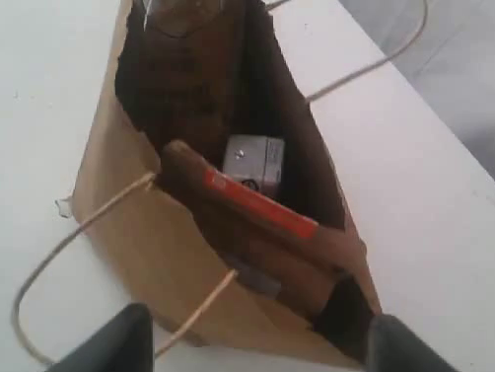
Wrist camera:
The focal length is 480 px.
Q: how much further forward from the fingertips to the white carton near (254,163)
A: Along where the gripper points, the separation between its tips and the white carton near (254,163) is 23.8 cm.
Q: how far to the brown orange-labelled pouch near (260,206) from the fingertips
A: The brown orange-labelled pouch near (260,206) lies roughly 14.3 cm from the fingertips.
